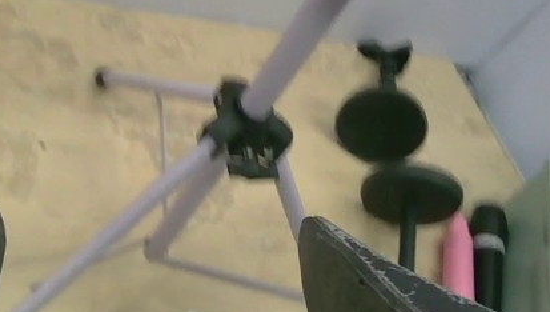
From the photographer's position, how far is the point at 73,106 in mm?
604

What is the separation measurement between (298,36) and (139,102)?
0.382 metres

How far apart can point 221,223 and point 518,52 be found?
25.93 inches

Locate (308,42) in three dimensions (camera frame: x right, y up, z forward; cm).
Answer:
(1.7, 6.1, 31.1)

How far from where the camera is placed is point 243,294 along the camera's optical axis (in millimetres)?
578

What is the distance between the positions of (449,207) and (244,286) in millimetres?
251

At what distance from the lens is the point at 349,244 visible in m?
0.120

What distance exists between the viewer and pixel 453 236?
0.744 metres

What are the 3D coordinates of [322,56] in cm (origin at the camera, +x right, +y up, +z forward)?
(6.8, 14.9, 87.5)

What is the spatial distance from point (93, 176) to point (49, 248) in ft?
0.302

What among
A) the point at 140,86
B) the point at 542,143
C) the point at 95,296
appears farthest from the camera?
the point at 542,143

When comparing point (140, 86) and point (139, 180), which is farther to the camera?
point (140, 86)

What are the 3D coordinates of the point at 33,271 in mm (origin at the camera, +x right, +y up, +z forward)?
(-212, -102, 482)

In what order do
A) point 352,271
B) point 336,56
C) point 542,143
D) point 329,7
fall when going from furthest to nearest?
point 542,143 > point 336,56 > point 329,7 > point 352,271

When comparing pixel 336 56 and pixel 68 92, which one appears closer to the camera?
pixel 68 92

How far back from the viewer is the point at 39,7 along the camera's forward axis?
661 millimetres

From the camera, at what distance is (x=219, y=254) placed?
589 mm

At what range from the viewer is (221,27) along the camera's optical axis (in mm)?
803

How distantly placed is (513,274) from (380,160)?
0.195 metres

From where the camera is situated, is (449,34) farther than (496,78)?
No

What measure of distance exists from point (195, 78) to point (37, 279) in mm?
332

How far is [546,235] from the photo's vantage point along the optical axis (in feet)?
2.289

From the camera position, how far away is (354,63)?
90.1cm
